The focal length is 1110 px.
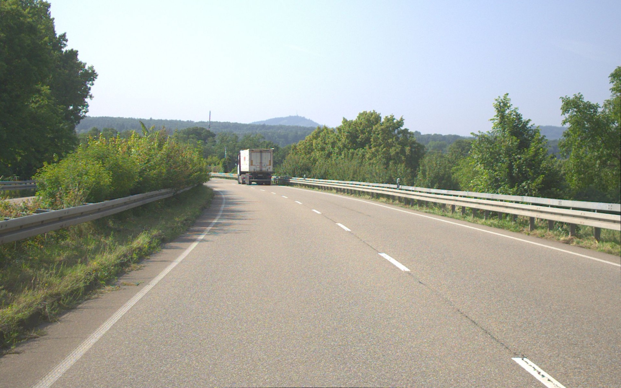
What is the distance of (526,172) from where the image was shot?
4348cm

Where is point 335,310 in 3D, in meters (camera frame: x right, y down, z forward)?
(0.30, 1.31, 12.19)

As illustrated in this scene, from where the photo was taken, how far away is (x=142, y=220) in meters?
26.7

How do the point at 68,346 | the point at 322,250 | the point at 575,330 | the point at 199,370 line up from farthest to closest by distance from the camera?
the point at 322,250 > the point at 575,330 > the point at 68,346 > the point at 199,370

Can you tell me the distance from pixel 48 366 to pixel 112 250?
862 centimetres

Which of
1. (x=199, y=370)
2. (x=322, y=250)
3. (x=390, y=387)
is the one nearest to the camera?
(x=390, y=387)

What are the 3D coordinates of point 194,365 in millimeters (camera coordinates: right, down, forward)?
(-904, 1382, 8790)

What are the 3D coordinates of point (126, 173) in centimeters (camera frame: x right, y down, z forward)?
(-400, -36, 2431)

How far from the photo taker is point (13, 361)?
895 centimetres

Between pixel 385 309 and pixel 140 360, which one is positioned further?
pixel 385 309

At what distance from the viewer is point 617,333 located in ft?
34.8

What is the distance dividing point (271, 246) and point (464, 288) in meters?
8.31

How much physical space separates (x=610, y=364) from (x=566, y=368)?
41 cm

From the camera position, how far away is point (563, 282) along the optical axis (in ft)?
50.8

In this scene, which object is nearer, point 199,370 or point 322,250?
point 199,370

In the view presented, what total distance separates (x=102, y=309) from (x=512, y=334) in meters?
4.54

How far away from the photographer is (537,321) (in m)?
11.4

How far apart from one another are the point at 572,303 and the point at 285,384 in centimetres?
594

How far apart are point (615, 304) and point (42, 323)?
653 centimetres

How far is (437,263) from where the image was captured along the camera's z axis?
18376mm

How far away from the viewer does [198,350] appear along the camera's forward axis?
9.55 m

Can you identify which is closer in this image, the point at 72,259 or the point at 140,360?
the point at 140,360

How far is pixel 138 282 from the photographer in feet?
49.6
